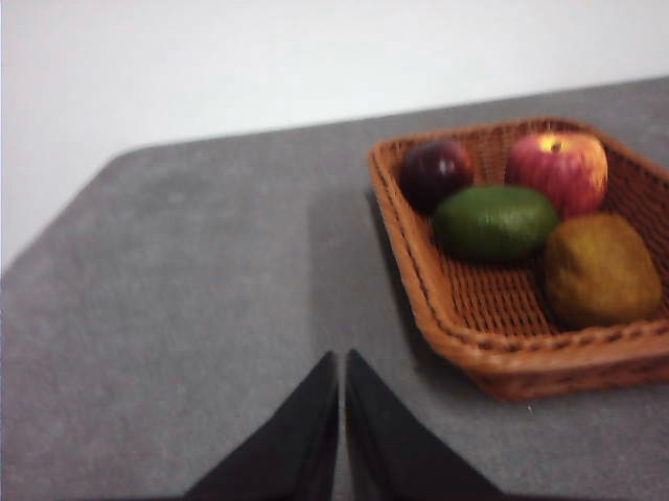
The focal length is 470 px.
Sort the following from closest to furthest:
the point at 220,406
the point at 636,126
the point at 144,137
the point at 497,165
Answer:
the point at 220,406 < the point at 497,165 < the point at 636,126 < the point at 144,137

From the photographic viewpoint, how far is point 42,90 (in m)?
0.65

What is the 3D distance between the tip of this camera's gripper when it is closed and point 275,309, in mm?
223

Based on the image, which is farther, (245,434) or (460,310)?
(460,310)

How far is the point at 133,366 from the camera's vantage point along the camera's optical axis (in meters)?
0.31

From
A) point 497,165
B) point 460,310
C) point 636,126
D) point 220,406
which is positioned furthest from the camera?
point 636,126

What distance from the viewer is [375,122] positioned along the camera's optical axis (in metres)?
0.69

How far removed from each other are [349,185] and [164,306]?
0.24 meters

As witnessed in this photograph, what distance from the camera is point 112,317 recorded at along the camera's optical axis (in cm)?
35.3

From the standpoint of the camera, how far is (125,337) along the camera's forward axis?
332mm

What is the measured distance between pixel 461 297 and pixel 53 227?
427 mm

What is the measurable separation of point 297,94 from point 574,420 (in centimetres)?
57.1

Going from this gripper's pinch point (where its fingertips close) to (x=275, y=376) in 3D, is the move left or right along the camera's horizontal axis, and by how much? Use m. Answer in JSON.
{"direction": "left", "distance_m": 0.041}

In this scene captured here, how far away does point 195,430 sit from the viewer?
0.26 m

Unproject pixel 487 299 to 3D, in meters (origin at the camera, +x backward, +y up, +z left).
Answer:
(-0.307, -0.031, -0.094)

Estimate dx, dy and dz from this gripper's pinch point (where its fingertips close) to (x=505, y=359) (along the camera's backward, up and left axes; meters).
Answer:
(-0.077, -0.016, -0.067)

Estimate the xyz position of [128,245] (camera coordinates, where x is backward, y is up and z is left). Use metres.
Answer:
(-0.446, 0.005, 0.201)

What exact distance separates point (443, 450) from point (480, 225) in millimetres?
251

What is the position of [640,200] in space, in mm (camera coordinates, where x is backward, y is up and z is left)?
(-331, 35, -206)

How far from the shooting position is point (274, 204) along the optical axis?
48.9 centimetres

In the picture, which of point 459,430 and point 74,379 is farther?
point 74,379

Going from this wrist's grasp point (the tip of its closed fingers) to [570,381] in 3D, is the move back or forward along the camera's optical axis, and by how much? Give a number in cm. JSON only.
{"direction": "forward", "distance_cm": 10.6}

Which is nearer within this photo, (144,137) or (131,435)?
(131,435)

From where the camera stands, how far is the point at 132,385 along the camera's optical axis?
11.50 inches

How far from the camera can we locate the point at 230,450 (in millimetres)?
246

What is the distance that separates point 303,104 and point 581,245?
1.688ft

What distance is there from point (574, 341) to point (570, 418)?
62 millimetres
